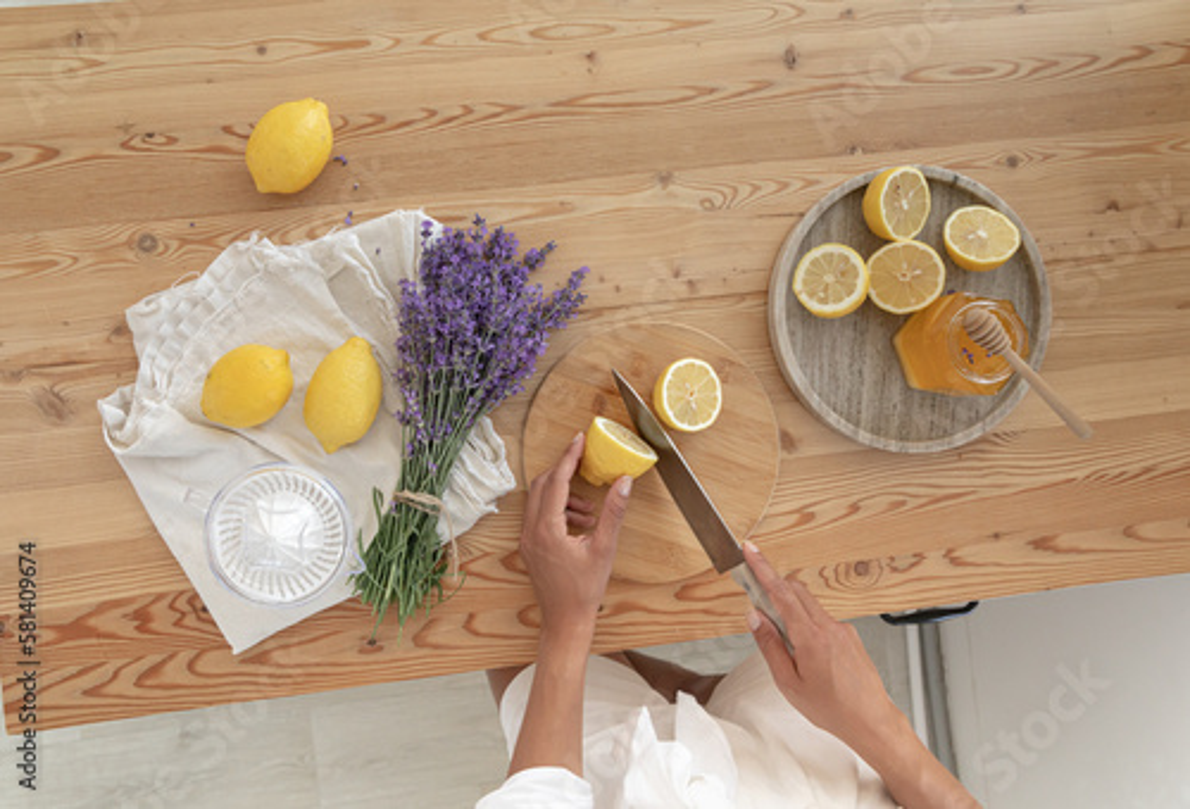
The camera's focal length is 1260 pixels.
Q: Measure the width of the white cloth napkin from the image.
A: Around 34.6 centimeters, I'd say.
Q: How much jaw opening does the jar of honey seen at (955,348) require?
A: 8.5 centimeters, roughly.
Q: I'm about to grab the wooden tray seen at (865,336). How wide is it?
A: Somewhere near 25.0 centimeters.
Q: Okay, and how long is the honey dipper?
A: Around 14.3 centimeters long.
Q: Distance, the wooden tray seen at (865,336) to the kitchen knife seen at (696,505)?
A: ~22.3 centimeters
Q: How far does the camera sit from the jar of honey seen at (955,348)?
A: Its depth is about 105.1 centimeters.
